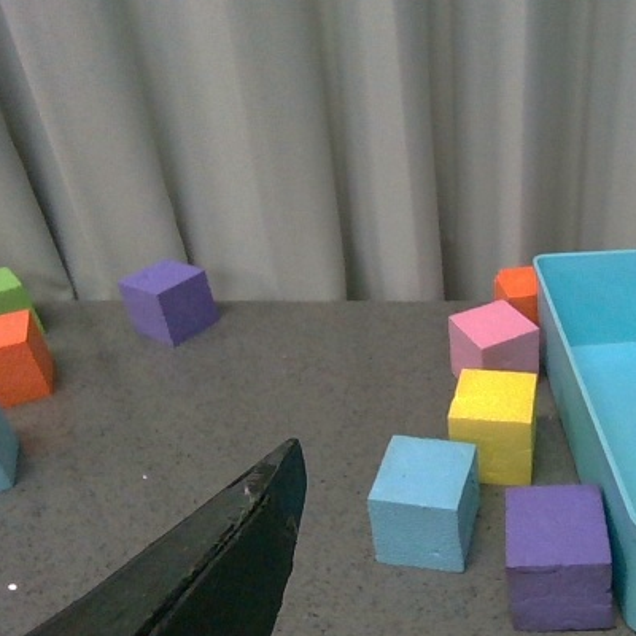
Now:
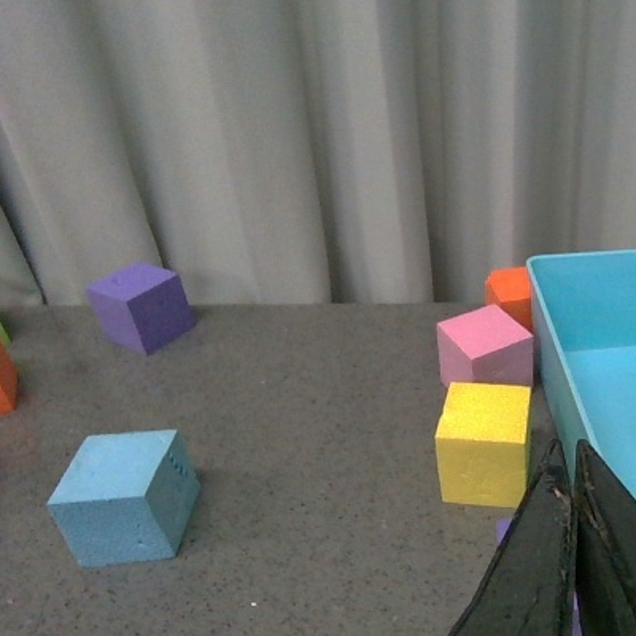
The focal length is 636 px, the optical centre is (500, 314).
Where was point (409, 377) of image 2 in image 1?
[421, 368]
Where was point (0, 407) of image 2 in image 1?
[39, 392]
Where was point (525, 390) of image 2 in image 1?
[531, 376]
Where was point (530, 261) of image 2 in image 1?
[536, 260]
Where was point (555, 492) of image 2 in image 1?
on the gripper
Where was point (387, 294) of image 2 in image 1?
[400, 292]
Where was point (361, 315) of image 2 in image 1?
[375, 312]
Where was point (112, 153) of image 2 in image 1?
[144, 156]
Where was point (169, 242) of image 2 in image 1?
[194, 241]
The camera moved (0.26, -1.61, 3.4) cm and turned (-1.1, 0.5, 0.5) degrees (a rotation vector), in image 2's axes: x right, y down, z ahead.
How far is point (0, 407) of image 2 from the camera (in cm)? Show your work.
In image 1: (39, 392)
Lens distortion: too large to triangulate
Depth by eye ≈ 53.3 cm
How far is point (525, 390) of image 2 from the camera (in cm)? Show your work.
In image 1: (531, 376)
Lens distortion: small
Without the rotation = (531, 376) rotated by (1.1, -0.5, -0.5) degrees = (526, 363)
Parallax in y = 363 - 390 = -27 px
Pixels from centre = 363 - 314 = 49 px
Depth = (focal length × move down - pixels from centre × move ahead) / parallax = (636 × (-1.61) - 49 × 3.4) / (-27) = (-1023.96 - 166.6) / (-27) = -1190.56 / (-27) = 44.1 cm
